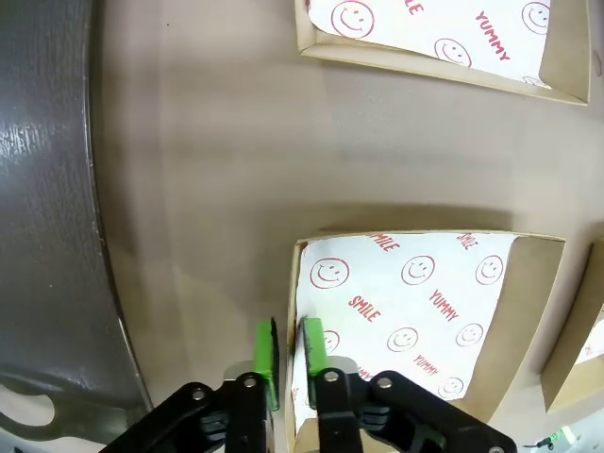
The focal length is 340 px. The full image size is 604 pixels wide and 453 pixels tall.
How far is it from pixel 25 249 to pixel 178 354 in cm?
10.5

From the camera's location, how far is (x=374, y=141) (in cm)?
14.1

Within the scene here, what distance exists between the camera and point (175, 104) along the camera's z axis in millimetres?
130

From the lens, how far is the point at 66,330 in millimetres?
162

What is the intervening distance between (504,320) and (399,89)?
0.143 m

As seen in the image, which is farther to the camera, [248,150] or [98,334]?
[98,334]

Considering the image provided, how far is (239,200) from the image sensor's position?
14.6 centimetres

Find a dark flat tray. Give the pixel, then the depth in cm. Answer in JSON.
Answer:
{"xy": [47, 189], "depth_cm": 13.2}

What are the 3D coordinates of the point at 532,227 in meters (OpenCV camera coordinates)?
(0.129, -0.002, 0.161)

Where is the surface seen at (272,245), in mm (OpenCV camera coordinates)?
(-13, 7, 155)

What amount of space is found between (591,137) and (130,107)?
0.244m

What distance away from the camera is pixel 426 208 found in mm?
153

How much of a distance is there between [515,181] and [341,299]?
0.358 ft

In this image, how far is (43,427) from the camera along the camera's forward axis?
170 millimetres

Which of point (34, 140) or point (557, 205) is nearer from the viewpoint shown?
point (34, 140)

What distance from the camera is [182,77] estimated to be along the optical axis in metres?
0.126

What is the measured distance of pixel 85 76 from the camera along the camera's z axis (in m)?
0.117

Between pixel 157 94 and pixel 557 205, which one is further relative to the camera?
pixel 557 205
